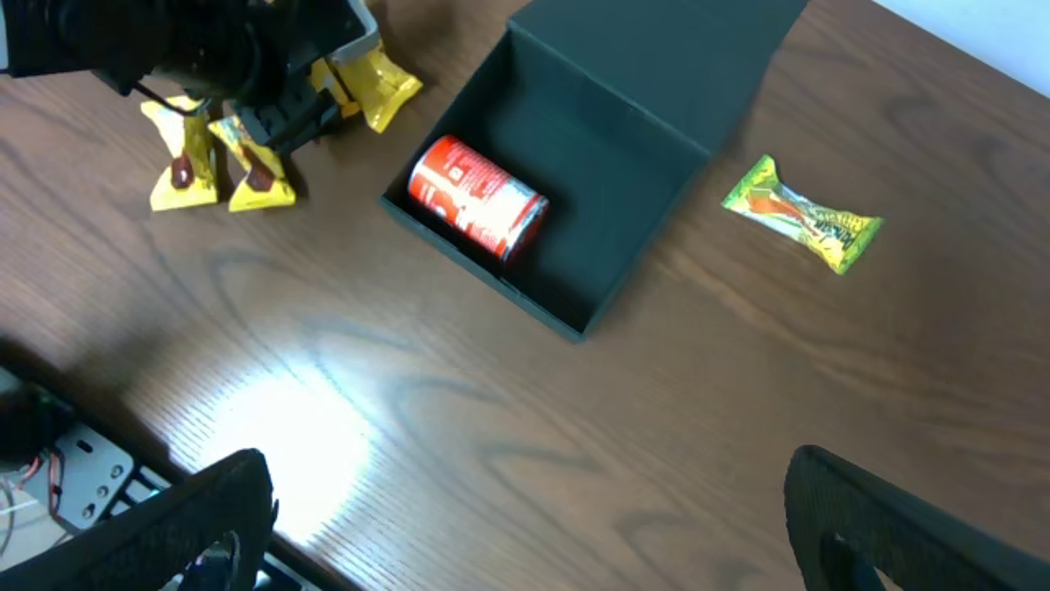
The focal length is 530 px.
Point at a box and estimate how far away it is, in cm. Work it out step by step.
Location: (599, 105)
Edges: (501, 40), (695, 177)
Span in pixels = √((695 − 501)² + (177 − 40)²) = 237 px
Actual span ≈ 20.1 cm
Depth = focal length × actual span ÷ span in pixels = 530 × 20.1 ÷ 237 = 44.9 cm
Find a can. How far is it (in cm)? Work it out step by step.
Location: (486, 204)
Edges: (456, 227), (497, 168)
Span in pixels = √((497 − 456)² + (227 − 168)²) = 72 px
Actual span ≈ 5.9 cm
Depth = focal length × actual span ÷ span in pixels = 530 × 5.9 ÷ 72 = 43.4 cm
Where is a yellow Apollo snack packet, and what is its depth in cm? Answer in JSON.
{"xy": [184, 189], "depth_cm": 46.9}
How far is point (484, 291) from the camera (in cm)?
48.8
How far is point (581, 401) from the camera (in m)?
0.48
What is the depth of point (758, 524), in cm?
46.4
